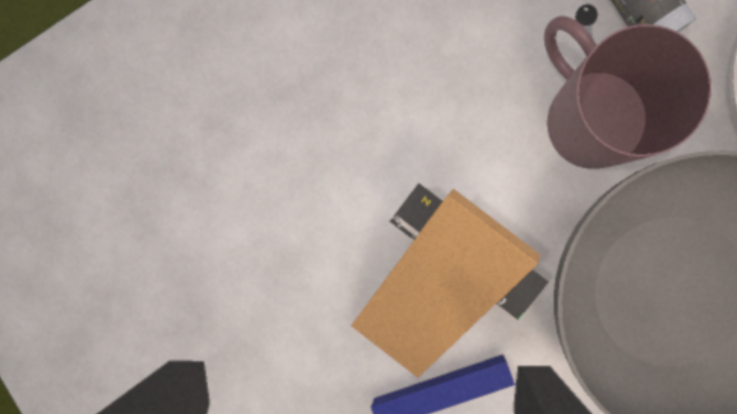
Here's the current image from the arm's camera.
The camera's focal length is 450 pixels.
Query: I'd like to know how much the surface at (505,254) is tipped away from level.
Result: 33 deg
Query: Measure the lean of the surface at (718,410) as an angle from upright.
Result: 41 deg
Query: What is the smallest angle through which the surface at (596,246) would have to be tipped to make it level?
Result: 31 deg
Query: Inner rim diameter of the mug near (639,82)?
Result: 8.9 centimetres
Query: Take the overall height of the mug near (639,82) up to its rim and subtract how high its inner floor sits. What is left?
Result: 9.5 centimetres
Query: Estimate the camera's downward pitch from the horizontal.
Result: 81 deg
